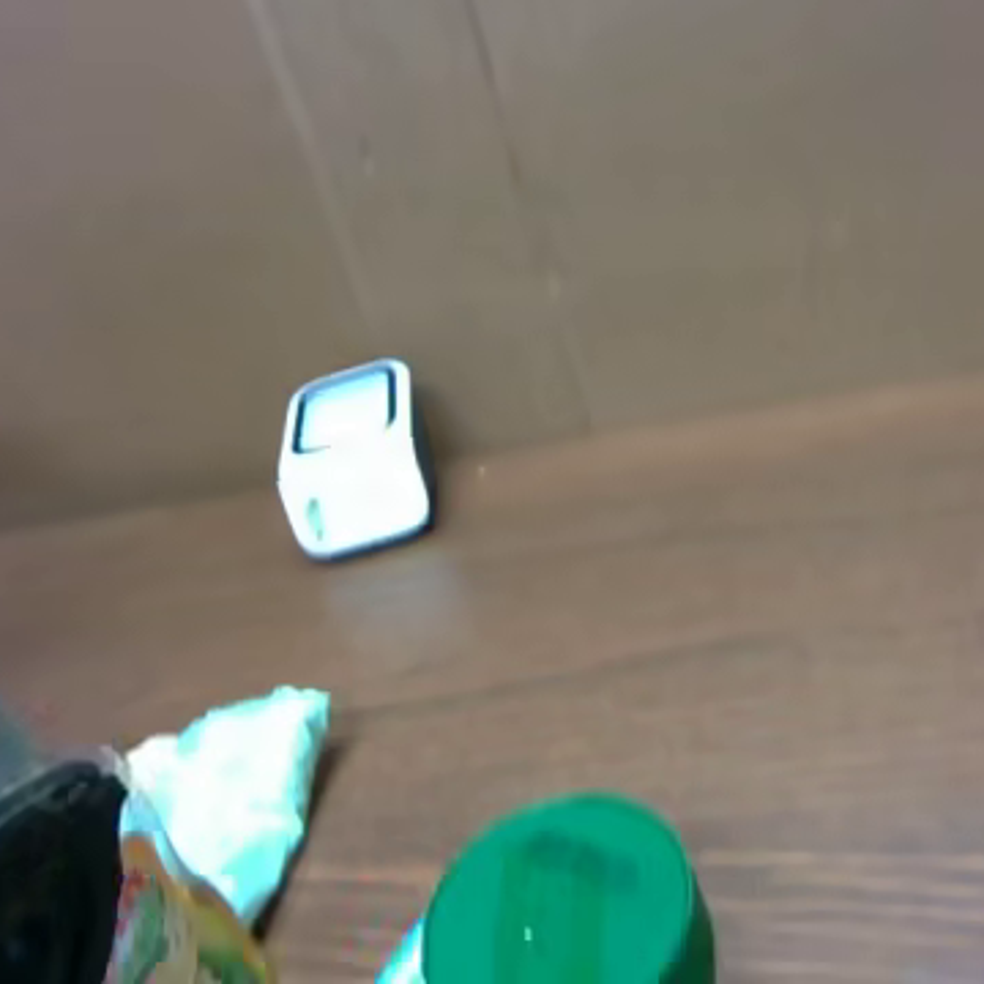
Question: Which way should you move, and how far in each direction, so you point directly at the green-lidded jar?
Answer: Left by 5 mm, down by 99 mm.

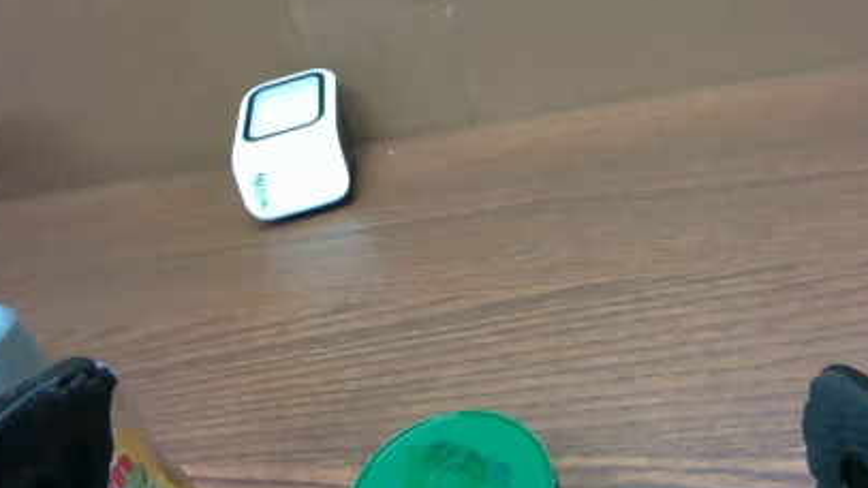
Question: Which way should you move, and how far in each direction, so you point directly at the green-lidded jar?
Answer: Left by 5 mm, down by 108 mm.

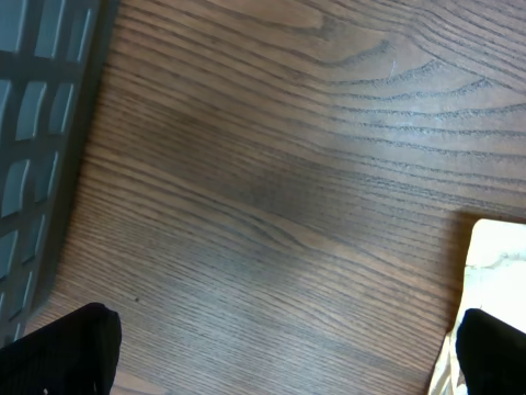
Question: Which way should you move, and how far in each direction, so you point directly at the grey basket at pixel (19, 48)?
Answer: Left by 98 mm, up by 65 mm.

